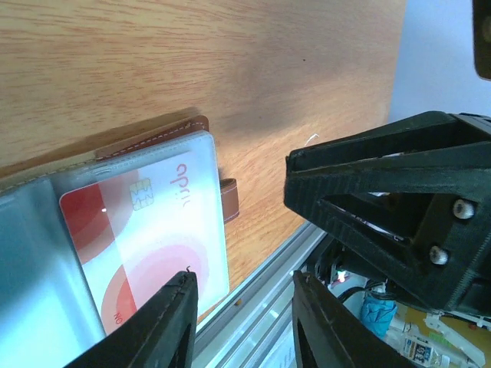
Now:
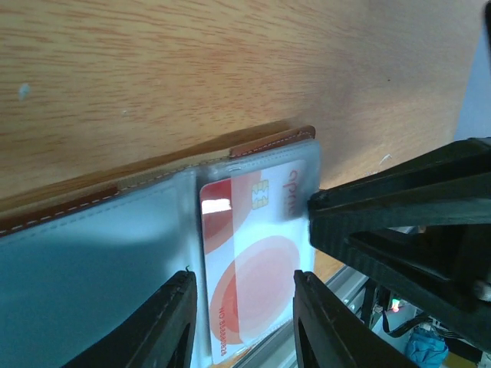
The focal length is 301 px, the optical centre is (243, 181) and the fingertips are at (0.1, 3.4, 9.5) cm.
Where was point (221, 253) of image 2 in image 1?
[104, 260]
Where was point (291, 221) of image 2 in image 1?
[188, 216]
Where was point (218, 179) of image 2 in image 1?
[81, 185]
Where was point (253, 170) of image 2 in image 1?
[127, 170]
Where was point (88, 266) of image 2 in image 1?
out of view
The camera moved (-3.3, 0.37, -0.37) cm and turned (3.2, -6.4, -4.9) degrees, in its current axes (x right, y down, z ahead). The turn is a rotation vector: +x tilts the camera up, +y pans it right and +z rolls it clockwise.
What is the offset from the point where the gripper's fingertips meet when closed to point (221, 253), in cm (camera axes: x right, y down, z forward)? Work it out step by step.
Same point in image 1: (104, 260)
Lens distortion: small
Without the rotation = (104, 260) rotated by (-3.2, 6.4, 4.9) degrees = (135, 264)
Disparity in x = 135 − 221 = -86 px
Pixels from centre = 135 − 243 = -108 px
Depth = (focal length × move right − pixels from centre × move ahead) ÷ disparity = (301 × (-3.3) − (-108) × (-0.37)) ÷ (-86) = (-993.3 − 39.96) ÷ (-86) = -1033.26 ÷ (-86) = 12.0 cm
Right of the camera = (x − centre x) × depth ÷ focal length = (221 − 243) × 12.0 ÷ 301 = -0.9 cm
Down from the camera = (y − centre y) × depth ÷ focal length = (253 − 181) × 12.0 ÷ 301 = 2.9 cm
From the fingertips = (right, down, depth) − fingertips = (-0.9, 2.9, 12.0) − (0.1, 3.4, 9.5) = (-1.0, -0.5, 2.5) cm
Would the fingertips close on that exact spot? no
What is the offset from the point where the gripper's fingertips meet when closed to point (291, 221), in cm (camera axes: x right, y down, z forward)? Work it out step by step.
Same point in image 1: (188, 216)
Lens distortion: small
Without the rotation = (188, 216) rotated by (-3.2, 6.4, 4.9) degrees = (218, 229)
Disparity in x = 218 − 291 = -73 px
Pixels from centre = 218 − 243 = -25 px
Depth = (focal length × move right − pixels from centre × move ahead) ÷ disparity = (301 × (-3.3) − (-25) × (-0.37)) ÷ (-73) = (-993.3 − 9.25) ÷ (-73) = -1002.55 ÷ (-73) = 13.7 cm
Right of the camera = (x − centre x) × depth ÷ focal length = (291 − 243) × 13.7 ÷ 301 = 2.2 cm
Down from the camera = (y − centre y) × depth ÷ focal length = (221 − 181) × 13.7 ÷ 301 = 1.8 cm
From the fingertips = (right, down, depth) − fingertips = (2.2, 1.8, 13.7) − (0.1, 3.4, 9.5) = (2.1, -1.6, 4.2) cm
Would the fingertips close on that exact spot? no
